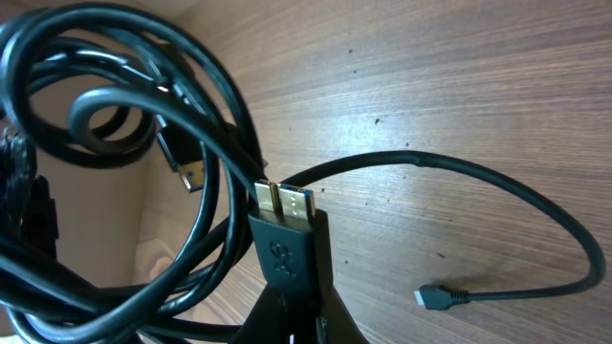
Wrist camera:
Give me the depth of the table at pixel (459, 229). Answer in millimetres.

About 274 millimetres.

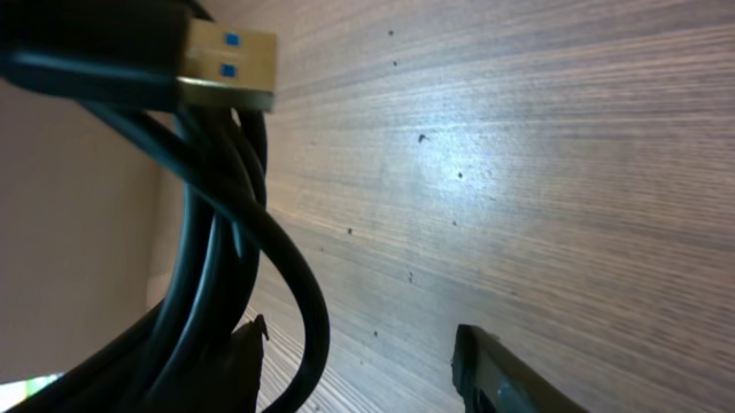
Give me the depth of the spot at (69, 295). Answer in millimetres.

About 684 millimetres.

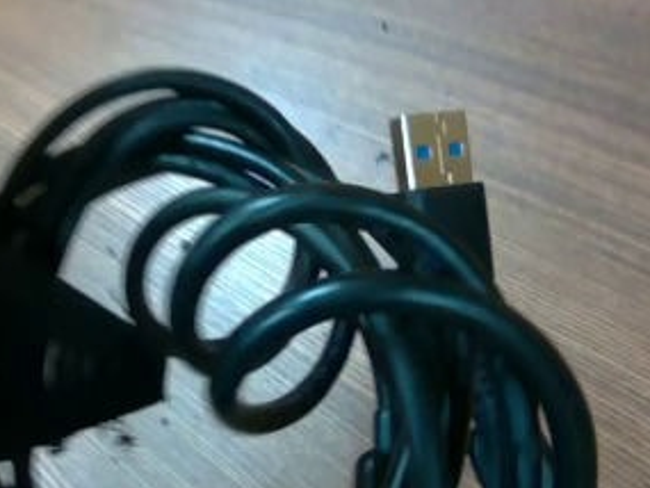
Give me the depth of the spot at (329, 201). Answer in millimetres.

About 141 millimetres.

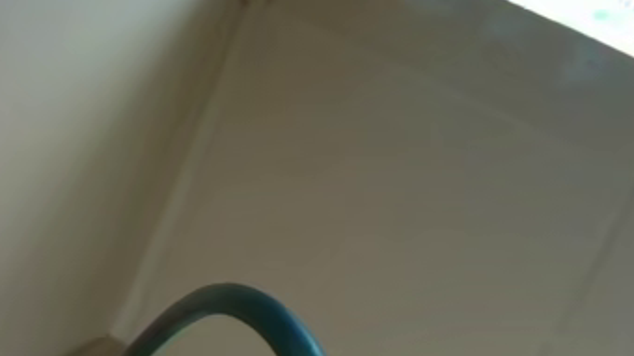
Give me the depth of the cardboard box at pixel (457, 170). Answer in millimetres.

About 873 millimetres.

